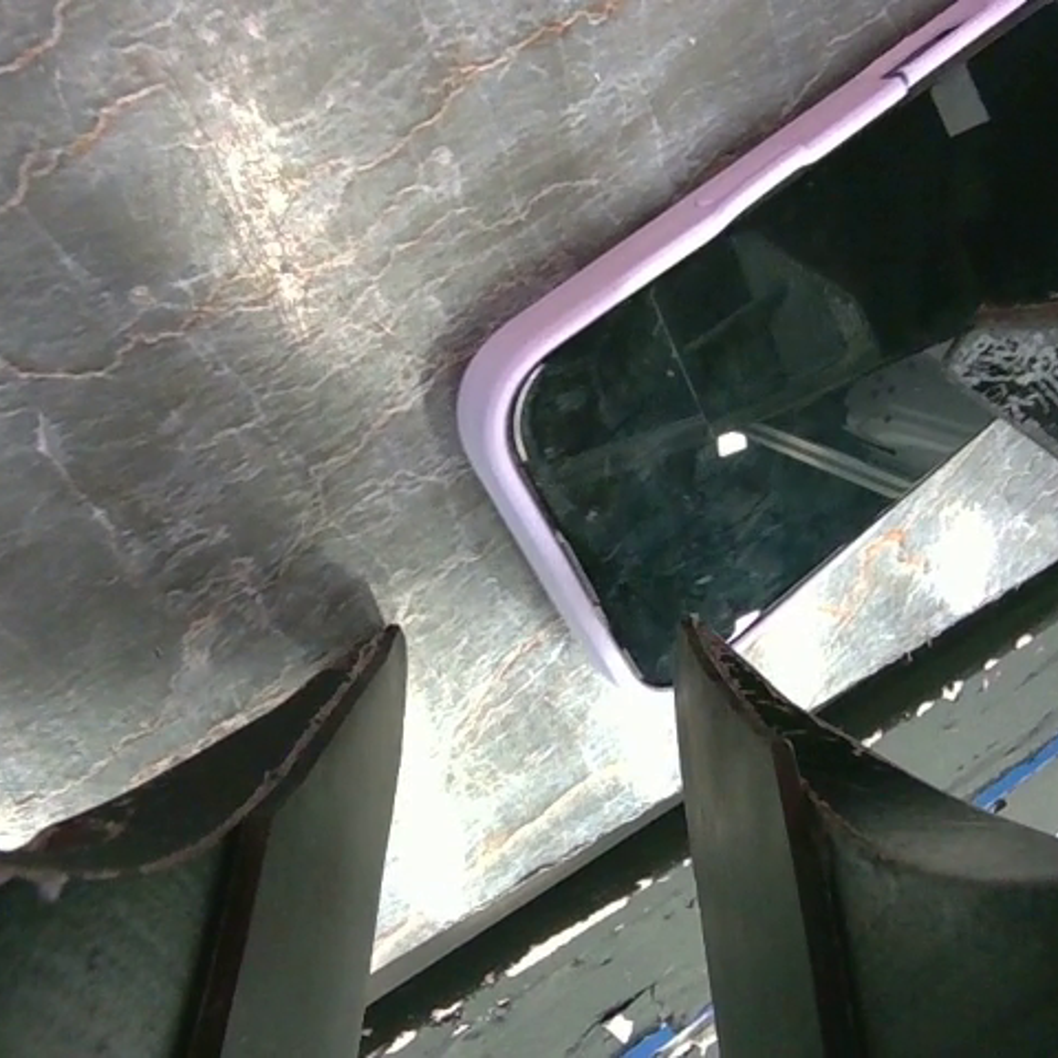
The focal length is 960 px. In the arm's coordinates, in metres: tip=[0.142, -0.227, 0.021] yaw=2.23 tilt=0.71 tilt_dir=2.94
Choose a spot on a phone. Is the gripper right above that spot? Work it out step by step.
Phone: pixel (713, 406)
Where the gripper would land: (490, 609)
Error right in the picture ≈ 0.037 m
Error up in the picture ≈ 0.032 m
Picture right, in the arm's axes = (cos(yaw), sin(yaw)) = (cos(2.23), sin(2.23)) = (-0.612, 0.790)
Picture up, in the arm's axes = (-sin(yaw), cos(yaw)) = (-0.790, -0.612)
Move = error right · picture right + error up · picture up = 0.037 · (-0.612, 0.790) + 0.032 · (-0.790, -0.612) = (-0.048, 0.010) m
Goal = tip + move = (0.142, -0.227) + (-0.048, 0.010) = (0.094, -0.217) m
Length of the move = √((-0.048)² + 0.010²) = 0.049 m
Lined up (within 0.02 m)? 0.049 ≥ 0.02, so no
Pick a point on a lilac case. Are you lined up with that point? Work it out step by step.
Lilac case: pixel (695, 221)
Where the gripper would land: (490, 609)
Error right in the picture ≈ 0.031 m
Error up in the picture ≈ 0.062 m
Picture right, in the arm's axes = (cos(yaw), sin(yaw)) = (cos(2.23), sin(2.23)) = (-0.612, 0.790)
Picture up, in the arm's axes = (-sin(yaw), cos(yaw)) = (-0.790, -0.612)
Move = error right · picture right + error up · picture up = 0.031 · (-0.612, 0.790) + 0.062 · (-0.790, -0.612) = (-0.068, -0.013) m
Goal = tip + move = (0.142, -0.227) + (-0.068, -0.013) = (0.074, -0.240) m
Length of the move = √((-0.068)² + (-0.013)²) = 0.069 m
Lined up (within 0.02 m)? 0.069 ≥ 0.02, so no
